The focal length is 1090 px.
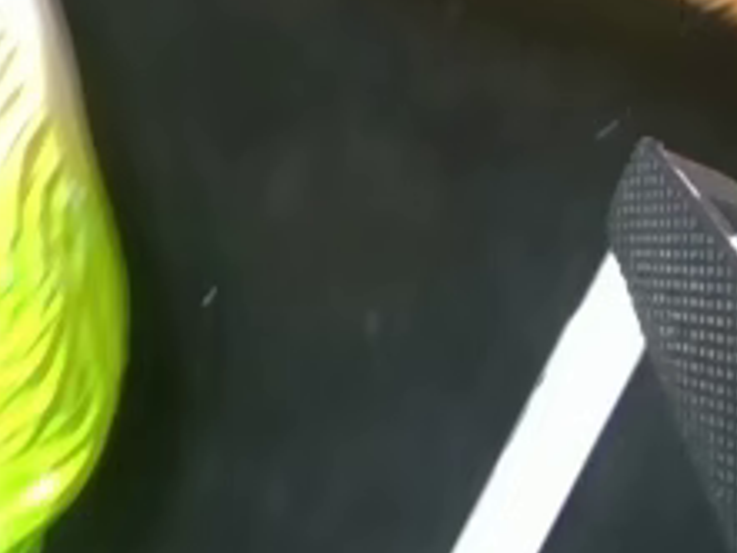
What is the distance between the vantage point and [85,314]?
23.4cm

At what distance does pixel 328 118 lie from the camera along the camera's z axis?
0.891ft

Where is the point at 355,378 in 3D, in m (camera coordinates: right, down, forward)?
(-0.005, 0.025, 0.277)

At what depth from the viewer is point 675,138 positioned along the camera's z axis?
0.897 ft

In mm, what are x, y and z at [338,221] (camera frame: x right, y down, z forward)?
(-8, -14, 274)

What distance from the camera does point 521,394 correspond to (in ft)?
0.910

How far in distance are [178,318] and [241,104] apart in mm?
57

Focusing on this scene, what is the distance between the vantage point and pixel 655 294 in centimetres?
12.8

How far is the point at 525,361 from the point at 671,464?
0.135 ft

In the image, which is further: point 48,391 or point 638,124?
point 638,124

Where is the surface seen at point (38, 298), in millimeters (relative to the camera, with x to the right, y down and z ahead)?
(-71, 5, 225)

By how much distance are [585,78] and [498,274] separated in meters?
0.051

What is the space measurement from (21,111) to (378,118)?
0.091m

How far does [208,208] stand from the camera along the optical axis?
0.273 meters

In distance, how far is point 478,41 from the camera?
27.1 centimetres

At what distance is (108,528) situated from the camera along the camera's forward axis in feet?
0.920

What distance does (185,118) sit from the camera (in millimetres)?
271

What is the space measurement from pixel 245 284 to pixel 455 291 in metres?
0.051

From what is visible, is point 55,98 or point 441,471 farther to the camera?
point 441,471
